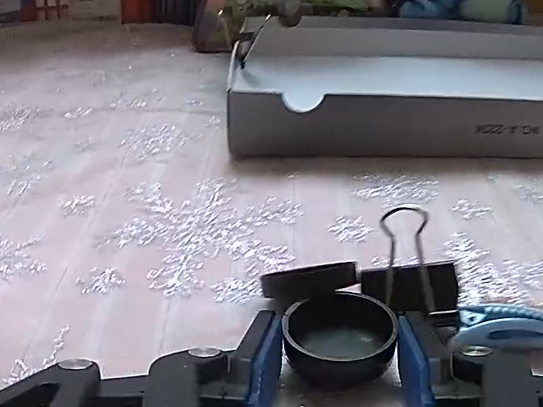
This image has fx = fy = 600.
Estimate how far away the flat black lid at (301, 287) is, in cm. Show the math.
True size ≈ 3.2 cm
Opposite edges: (262, 294), (358, 278)
Size in pixels = √((358 − 262)² + (294 − 278)²) = 97 px
Depth = focal length × true size / size in pixels = 600 × 3.2 / 97 = 19.8 cm
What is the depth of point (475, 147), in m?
0.318
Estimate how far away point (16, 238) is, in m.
0.224
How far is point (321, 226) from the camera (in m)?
0.253
